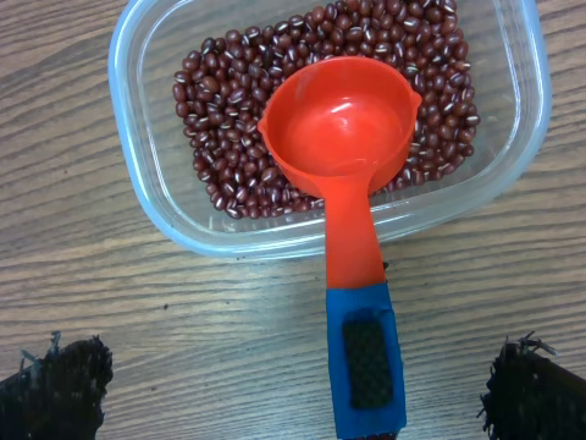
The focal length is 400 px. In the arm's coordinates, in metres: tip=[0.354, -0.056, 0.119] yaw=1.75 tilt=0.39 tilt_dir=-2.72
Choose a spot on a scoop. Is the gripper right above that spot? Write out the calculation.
Scoop: at (338, 120)
Where the gripper would land: (315, 314)
Offset right in the image ~ 0.006 m
Offset up in the image ~ 0.075 m
Image right, in the arm's axes = (cos(yaw), sin(yaw)) = (cos(1.75), sin(1.75)) = (-0.178, 0.984)
Image up, in the arm's axes = (-sin(yaw), cos(yaw)) = (-0.984, -0.178)
Move = offset right * image right + offset up * image up = 0.006 * (-0.178, 0.984) + 0.075 * (-0.984, -0.178) = (-0.075, -0.007) m
New position = tip + move = (0.354, -0.056) + (-0.075, -0.007) = (0.279, -0.063) m
Distance to move = sqrt((-0.075)**2 + (-0.007)**2) = 0.075 m
Lined up (within 0.02 m)? 0.075 >= 0.02, so no
